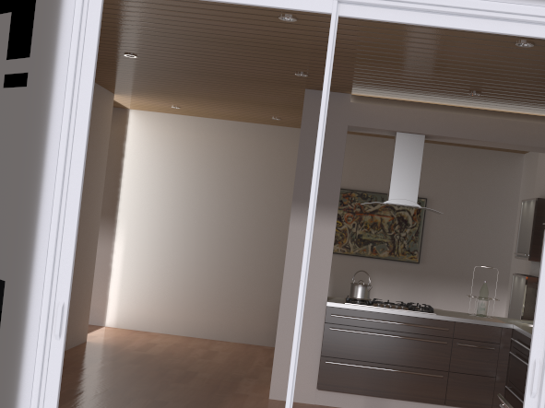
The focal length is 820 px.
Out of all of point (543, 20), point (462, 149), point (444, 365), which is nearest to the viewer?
point (543, 20)

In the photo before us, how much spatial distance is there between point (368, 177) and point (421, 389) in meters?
3.64

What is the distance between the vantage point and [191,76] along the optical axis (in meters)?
7.21

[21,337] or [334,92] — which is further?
[334,92]

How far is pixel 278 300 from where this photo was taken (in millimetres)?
9984

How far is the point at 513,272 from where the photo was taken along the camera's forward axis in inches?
378

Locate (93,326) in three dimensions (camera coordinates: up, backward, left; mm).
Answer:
(-1502, -10047, 2185)

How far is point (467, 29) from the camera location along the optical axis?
362cm

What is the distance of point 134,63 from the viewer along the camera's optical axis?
22.5 ft

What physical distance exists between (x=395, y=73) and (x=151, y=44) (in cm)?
177

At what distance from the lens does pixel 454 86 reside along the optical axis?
612 cm

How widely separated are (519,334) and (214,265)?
4.47 metres

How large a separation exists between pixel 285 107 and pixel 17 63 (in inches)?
190

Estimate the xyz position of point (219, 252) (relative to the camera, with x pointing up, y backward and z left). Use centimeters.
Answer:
(-60, -1006, 64)

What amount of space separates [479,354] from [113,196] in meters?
5.20

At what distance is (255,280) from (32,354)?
6.40m

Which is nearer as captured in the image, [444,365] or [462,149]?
[444,365]

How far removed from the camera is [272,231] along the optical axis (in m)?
10.0

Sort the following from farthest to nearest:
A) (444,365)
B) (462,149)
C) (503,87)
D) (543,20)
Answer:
(462,149), (444,365), (503,87), (543,20)

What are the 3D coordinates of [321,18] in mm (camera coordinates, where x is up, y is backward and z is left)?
(1042, -4650, -277)

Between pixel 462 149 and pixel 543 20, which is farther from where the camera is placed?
pixel 462 149

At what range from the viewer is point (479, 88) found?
6.10m

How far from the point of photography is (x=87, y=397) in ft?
20.9
